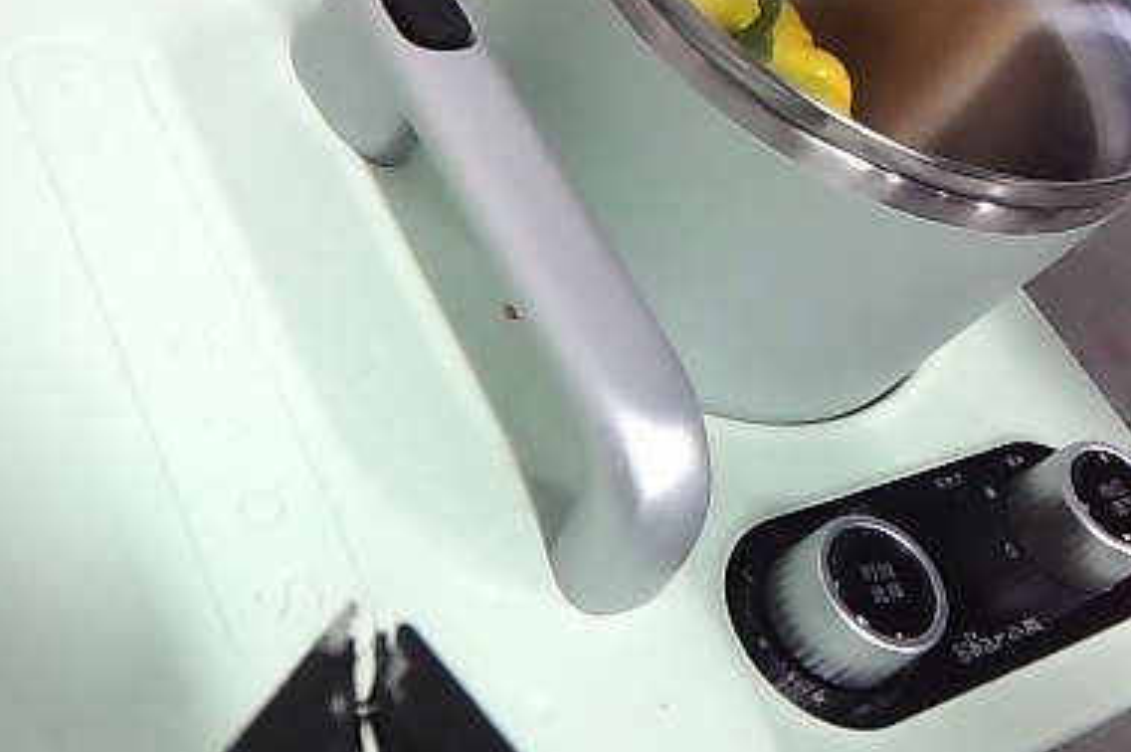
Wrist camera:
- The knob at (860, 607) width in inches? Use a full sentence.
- The breadth of the knob at (860, 607) is about 1.5 in.
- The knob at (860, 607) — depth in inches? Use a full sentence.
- The scene depth at the knob at (860, 607) is 11.3 in.
